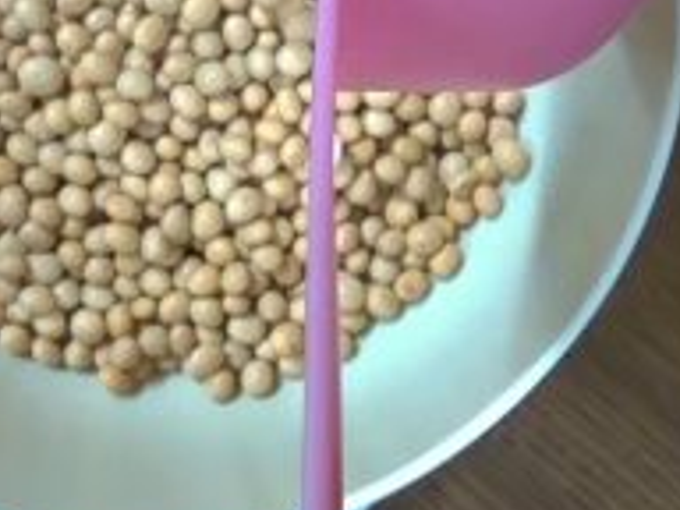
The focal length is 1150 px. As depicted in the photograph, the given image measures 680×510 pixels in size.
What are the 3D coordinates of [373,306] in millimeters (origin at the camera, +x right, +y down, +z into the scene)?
(7, 10, 227)

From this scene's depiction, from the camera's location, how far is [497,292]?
210mm

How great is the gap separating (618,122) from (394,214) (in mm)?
54

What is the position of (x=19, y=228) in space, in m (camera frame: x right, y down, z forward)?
(-0.063, -0.005, 0.225)

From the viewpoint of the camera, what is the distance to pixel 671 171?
270mm

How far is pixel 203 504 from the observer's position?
0.604 ft

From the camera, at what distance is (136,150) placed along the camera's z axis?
0.724 feet

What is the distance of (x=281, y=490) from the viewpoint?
0.185 metres

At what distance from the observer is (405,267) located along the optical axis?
227 millimetres

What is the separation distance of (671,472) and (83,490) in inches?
5.46

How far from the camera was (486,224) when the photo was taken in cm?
22.4

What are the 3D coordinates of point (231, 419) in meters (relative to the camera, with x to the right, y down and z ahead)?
(-0.021, 0.031, 0.222)

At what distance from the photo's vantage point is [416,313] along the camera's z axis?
0.224 m

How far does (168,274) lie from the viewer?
227 mm
